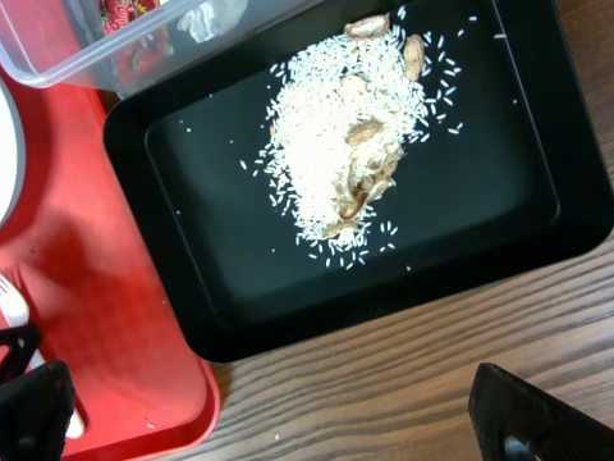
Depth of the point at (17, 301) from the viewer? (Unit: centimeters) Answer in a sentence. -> The distance between the lens and the point at (17, 301) is 32.1 cm.
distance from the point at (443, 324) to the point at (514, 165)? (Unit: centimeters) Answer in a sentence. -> Taking depth into account, the point at (443, 324) and the point at (514, 165) are 11.6 cm apart.
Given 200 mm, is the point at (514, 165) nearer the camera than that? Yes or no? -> no
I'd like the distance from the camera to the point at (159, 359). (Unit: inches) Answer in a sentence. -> The point at (159, 359) is at a depth of 12.7 in.
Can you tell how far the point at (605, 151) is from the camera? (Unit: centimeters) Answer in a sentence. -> From where the picture was taken, the point at (605, 151) is about 27.1 cm away.
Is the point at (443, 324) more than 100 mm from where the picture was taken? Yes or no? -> yes
